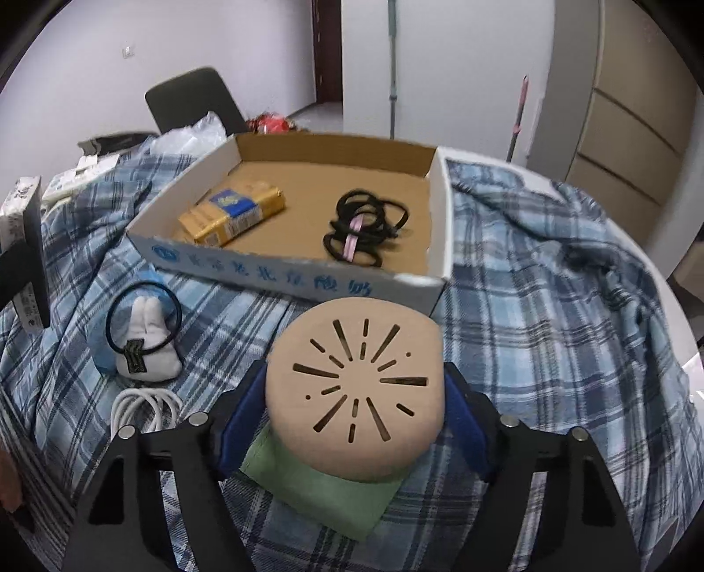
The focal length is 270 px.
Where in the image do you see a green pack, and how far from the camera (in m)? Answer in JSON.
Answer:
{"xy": [326, 489], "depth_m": 0.099}

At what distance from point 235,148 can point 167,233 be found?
139 mm

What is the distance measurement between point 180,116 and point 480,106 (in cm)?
123.5

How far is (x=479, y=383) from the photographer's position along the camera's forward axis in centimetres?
13.3

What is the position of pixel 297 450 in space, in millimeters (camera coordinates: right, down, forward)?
(-21, 61, 91)

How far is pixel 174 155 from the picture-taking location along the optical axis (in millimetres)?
256

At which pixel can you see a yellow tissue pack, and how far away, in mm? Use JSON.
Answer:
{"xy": [233, 211], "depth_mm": 193}

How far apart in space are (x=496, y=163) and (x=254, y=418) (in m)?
0.43

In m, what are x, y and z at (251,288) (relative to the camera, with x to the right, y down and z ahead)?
(-0.067, -0.004, 0.173)

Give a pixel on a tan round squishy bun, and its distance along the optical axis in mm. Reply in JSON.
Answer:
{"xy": [352, 409], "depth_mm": 97}

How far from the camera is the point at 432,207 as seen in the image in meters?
0.22

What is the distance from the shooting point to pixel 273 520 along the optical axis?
0.09m

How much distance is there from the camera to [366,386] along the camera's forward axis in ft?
0.34

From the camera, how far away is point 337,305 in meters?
0.12

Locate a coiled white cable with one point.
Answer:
(145, 409)

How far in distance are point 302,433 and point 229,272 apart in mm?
113

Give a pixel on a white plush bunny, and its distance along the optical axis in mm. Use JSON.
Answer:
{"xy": [158, 364], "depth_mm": 121}

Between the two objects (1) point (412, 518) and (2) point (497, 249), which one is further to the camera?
(2) point (497, 249)

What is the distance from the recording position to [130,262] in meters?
0.19

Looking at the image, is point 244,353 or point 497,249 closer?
point 244,353

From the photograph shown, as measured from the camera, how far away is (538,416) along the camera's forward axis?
0.372 ft

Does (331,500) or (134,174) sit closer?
(331,500)
